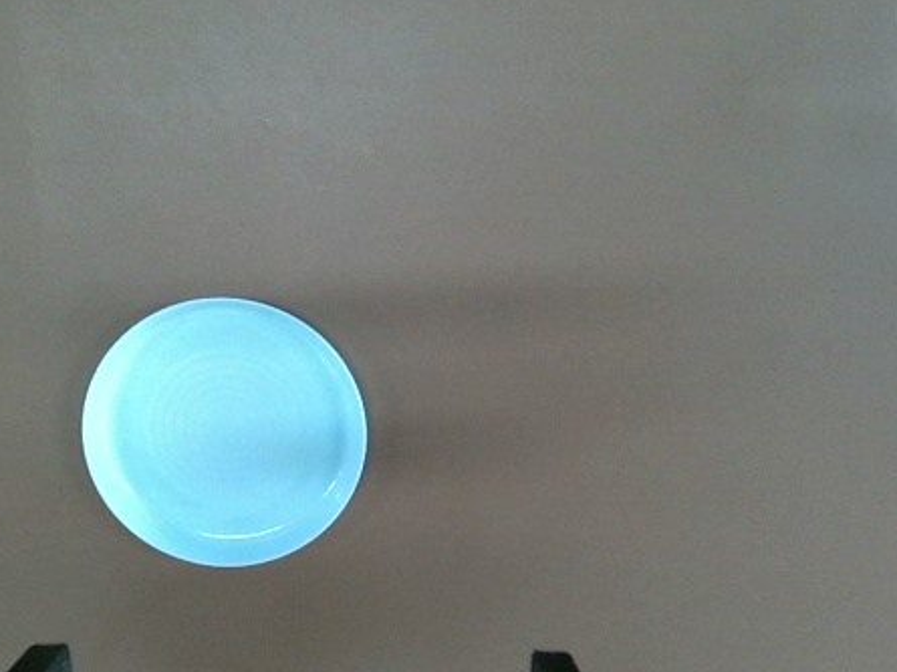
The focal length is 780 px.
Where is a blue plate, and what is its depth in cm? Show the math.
Pixel: (222, 416)
Endpoints: (83, 432), (365, 432)
Size in the image = 365 − 83 = 282 px
Physical size ≈ 18.4 cm
Distance = focal length × physical size / size in the image = 780 × 18.4 / 282 = 50.9 cm
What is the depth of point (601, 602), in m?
0.573
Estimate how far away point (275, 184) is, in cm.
49.0
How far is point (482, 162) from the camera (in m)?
0.493
